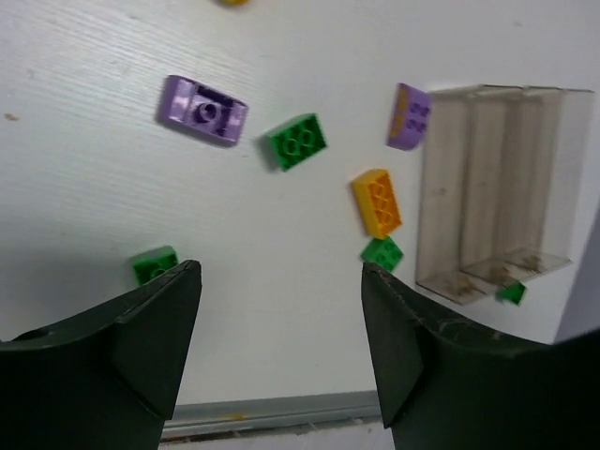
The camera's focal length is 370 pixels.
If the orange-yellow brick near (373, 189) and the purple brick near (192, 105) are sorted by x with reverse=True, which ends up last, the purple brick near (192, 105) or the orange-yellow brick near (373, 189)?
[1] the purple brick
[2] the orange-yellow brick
[1] the purple brick

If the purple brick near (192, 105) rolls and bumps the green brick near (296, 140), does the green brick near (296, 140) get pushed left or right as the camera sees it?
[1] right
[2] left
[1] right

